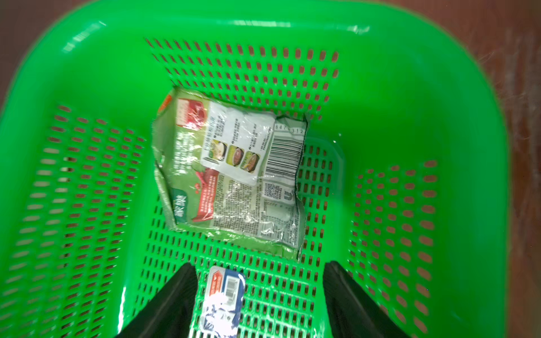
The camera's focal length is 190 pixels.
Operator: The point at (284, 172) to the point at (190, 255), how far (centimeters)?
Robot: 12.0 cm.
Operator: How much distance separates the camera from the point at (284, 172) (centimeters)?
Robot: 15.3 cm.
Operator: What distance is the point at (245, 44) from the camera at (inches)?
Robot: 4.7 in.
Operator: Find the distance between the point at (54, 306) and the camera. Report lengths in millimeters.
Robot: 140 mm.
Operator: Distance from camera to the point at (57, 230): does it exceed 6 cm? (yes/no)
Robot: Yes.
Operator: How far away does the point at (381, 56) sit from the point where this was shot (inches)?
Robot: 4.1 in.
